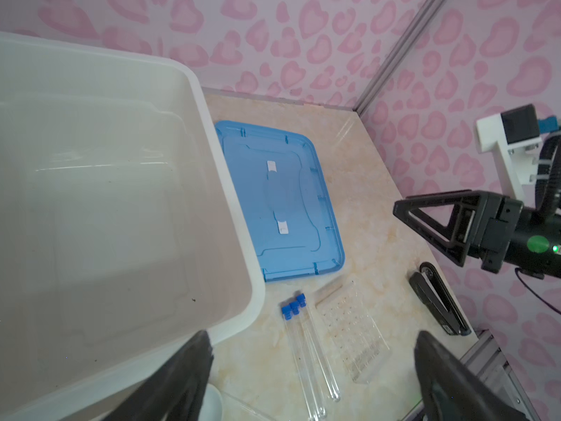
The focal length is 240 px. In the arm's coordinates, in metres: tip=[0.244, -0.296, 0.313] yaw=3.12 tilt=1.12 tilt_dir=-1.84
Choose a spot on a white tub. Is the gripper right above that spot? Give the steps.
White tub: at (120, 263)
Spot straight below the gripper: (205, 370)
Offset right in the image ≈ -0.137 m
Offset up in the image ≈ 0.115 m
Image right, in the arm's axes = (cos(yaw), sin(yaw)) = (cos(3.12), sin(3.12)) = (-1.000, 0.022)
Image up, in the arm's axes = (-sin(yaw), cos(yaw)) = (-0.022, -1.000)
Move = offset right × image right + offset up × image up = -0.137 × (-1.000, 0.022) + 0.115 × (-0.022, -1.000) = (0.134, -0.118) m
Goal = tip + move = (0.244, -0.296) + (0.134, -0.118) = (0.378, -0.414) m
Length of the move = √(0.134² + (-0.118)²) = 0.179 m
Lined up (within 0.02 m)? 0.179 ≥ 0.02, so no
